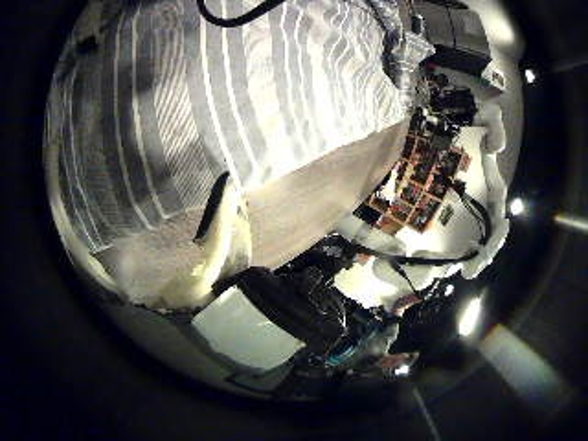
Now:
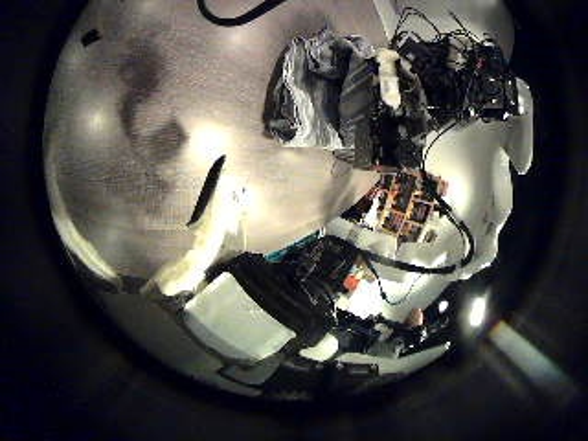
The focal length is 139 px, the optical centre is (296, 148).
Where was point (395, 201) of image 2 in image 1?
[415, 170]
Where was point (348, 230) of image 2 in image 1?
[356, 231]
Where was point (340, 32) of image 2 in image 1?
out of view
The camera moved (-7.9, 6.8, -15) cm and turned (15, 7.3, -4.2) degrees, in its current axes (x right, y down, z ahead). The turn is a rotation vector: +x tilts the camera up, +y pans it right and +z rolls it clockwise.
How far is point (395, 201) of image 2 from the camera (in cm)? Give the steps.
Same point in image 1: (415, 170)
Lens distortion: too large to triangulate
Estimated depth: about 202.1 cm
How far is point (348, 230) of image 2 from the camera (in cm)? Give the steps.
Same point in image 1: (356, 231)
Lens distortion: too large to triangulate
Estimated depth: about 49.6 cm
